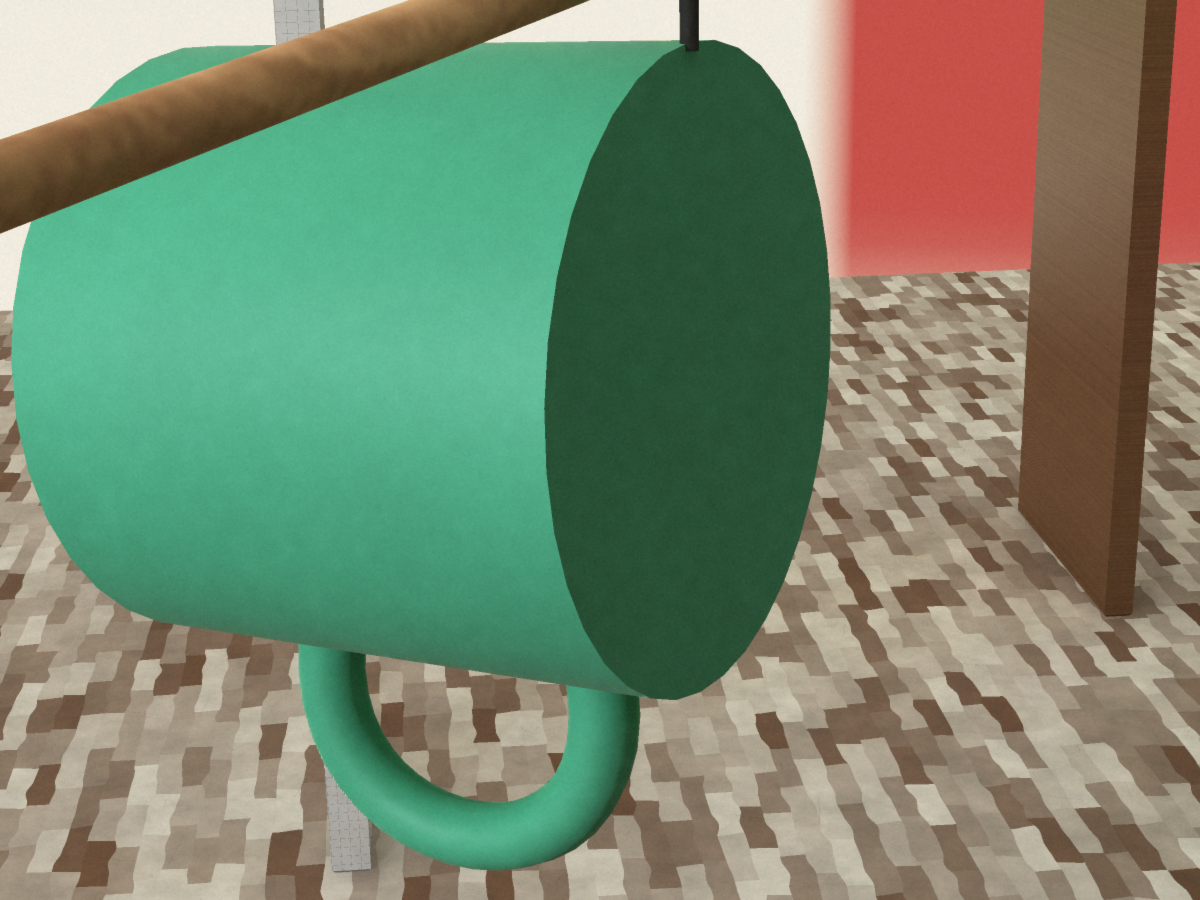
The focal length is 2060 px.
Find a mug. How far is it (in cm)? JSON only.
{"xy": [450, 395], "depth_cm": 23.1}
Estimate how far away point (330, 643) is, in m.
0.27
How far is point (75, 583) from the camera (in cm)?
279.1
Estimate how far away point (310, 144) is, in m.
0.25
